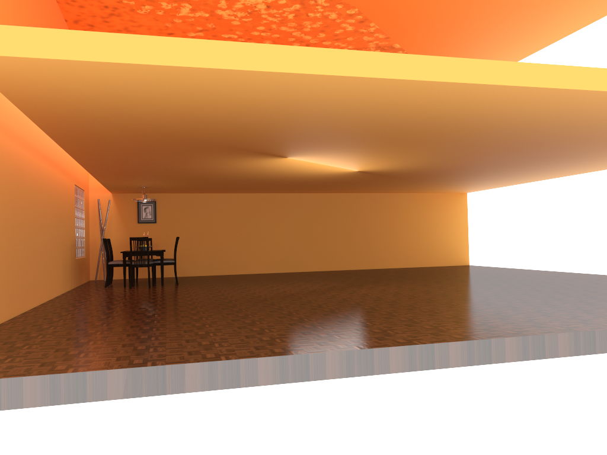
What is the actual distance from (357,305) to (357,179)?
408 cm

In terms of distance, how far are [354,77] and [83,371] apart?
2.36m

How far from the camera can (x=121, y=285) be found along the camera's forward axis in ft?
29.3

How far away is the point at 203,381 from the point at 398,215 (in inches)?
374

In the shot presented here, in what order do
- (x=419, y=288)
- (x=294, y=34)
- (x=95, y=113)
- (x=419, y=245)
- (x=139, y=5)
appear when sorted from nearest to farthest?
(x=95, y=113), (x=419, y=288), (x=139, y=5), (x=294, y=34), (x=419, y=245)

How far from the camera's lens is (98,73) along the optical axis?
3131 millimetres

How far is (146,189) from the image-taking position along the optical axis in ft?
32.6

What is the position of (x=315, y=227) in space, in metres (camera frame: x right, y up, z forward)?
(0.27, -0.01, 11.54)

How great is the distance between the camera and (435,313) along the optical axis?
15.6 feet

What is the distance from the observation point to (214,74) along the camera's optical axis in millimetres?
3218

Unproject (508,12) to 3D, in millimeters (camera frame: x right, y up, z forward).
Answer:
(3227, 3386, 8260)

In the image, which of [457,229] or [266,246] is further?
[457,229]

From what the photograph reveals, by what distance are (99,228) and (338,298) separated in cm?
605

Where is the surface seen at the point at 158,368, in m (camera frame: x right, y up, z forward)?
(-0.82, -0.79, 2.97)

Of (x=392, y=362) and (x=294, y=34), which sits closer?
(x=392, y=362)

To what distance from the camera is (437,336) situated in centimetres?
365

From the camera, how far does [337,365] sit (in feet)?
10.6

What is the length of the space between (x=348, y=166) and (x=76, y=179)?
15.6 ft

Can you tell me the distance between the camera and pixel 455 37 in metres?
9.24

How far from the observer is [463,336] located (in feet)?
11.9

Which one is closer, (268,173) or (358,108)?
(358,108)

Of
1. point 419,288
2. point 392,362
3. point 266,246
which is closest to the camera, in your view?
point 392,362

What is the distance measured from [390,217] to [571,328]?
8226 mm
